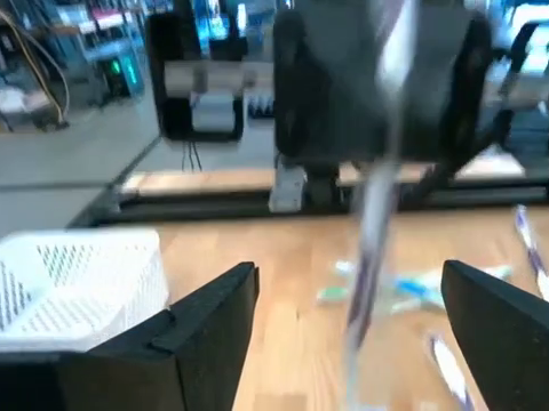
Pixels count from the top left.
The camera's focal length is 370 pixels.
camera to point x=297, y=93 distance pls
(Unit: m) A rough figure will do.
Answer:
The camera is 0.13 meters from point x=297, y=93.
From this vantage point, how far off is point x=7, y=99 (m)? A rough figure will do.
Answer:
Roughly 3.95 meters from the viewpoint.
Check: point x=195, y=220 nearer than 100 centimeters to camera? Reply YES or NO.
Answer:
YES.
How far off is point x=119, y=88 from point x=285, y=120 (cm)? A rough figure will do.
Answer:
Somewhere around 482 centimeters.
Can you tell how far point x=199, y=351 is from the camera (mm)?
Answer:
About 69 millimeters.
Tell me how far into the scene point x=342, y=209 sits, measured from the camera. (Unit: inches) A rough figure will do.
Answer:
About 22 inches from the camera.
